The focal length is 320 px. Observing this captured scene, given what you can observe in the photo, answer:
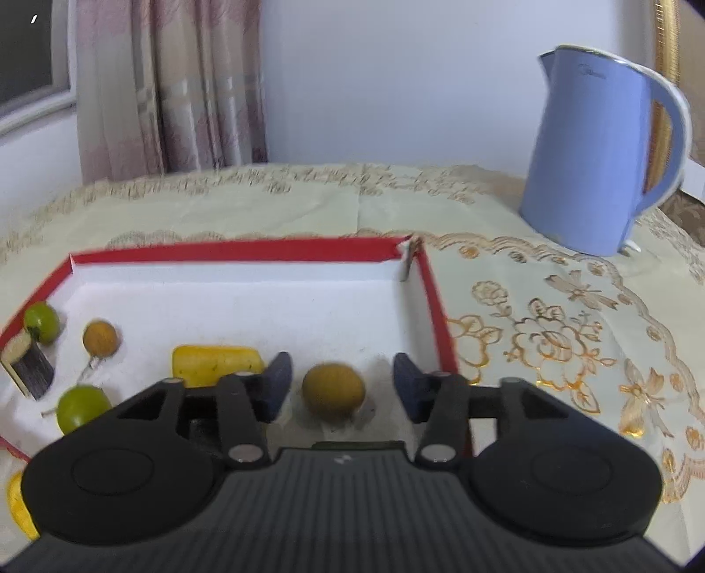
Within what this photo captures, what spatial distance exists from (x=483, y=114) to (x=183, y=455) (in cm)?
99.8

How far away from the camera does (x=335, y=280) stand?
23.8 cm

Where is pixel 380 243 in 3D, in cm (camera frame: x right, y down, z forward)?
(2.8, -2.5, 23.1)

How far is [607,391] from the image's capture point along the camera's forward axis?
151 mm

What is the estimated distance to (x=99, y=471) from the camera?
0.041 meters

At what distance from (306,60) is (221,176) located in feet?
2.484

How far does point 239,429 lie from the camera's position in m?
0.064

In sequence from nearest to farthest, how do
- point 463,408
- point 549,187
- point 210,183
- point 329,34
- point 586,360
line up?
point 463,408 → point 586,360 → point 549,187 → point 210,183 → point 329,34

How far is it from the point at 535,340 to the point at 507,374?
0.041 metres

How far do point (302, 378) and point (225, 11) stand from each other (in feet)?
3.535

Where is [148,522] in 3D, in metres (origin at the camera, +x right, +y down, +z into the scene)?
(-0.030, 0.038, 0.034)

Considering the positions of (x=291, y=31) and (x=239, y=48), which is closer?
(x=239, y=48)

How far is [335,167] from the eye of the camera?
1.586 ft

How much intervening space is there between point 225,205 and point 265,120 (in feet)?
3.051

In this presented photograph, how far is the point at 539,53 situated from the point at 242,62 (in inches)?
35.54

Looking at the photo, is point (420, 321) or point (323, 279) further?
point (323, 279)

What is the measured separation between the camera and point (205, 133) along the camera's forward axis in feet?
2.659

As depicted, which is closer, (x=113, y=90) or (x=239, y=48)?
(x=113, y=90)

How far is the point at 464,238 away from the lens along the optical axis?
1.016 ft

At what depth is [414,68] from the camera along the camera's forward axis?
0.806m

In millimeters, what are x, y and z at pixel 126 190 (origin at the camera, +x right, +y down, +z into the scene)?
(-371, -153, 463)

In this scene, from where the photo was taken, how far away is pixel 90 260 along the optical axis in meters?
0.238

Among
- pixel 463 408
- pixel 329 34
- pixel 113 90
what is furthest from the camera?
pixel 329 34
